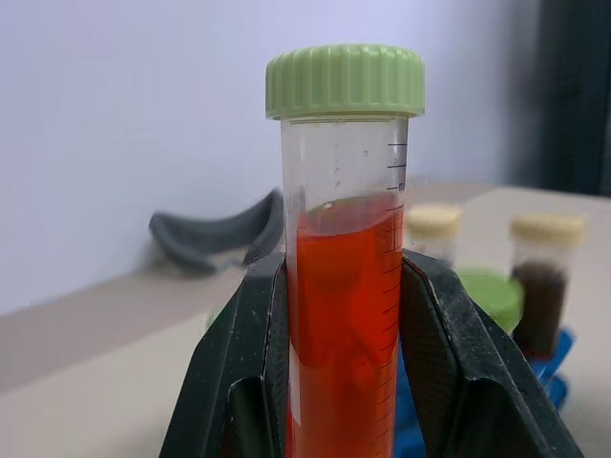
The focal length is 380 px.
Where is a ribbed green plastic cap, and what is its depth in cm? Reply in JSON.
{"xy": [338, 78], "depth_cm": 6.6}
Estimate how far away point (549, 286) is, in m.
0.20
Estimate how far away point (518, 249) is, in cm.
20.8
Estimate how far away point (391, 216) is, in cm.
7.9
